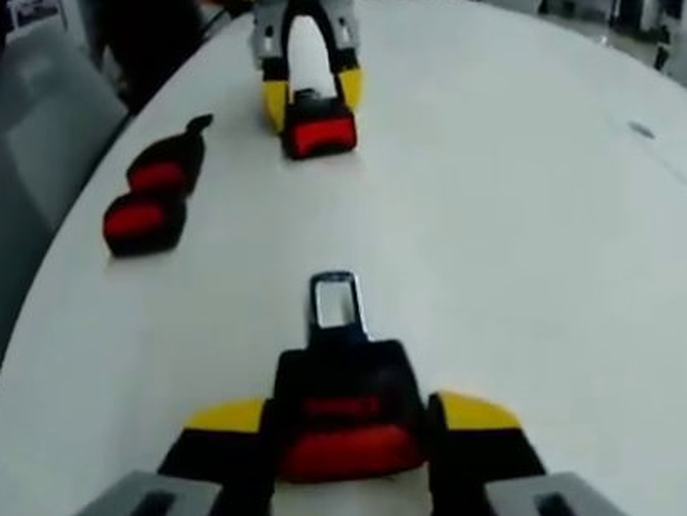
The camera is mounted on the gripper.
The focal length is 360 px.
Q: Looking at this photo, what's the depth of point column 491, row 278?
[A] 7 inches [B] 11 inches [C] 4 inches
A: [A]
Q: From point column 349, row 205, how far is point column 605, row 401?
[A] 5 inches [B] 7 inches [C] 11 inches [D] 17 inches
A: [B]
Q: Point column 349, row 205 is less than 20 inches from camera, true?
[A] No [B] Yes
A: [B]
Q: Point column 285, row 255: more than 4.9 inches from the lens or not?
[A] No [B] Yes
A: [B]
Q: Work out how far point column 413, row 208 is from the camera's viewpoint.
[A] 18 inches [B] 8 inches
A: [B]
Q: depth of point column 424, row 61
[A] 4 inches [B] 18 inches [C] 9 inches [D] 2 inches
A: [B]
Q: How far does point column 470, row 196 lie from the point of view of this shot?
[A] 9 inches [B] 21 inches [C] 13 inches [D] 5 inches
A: [A]
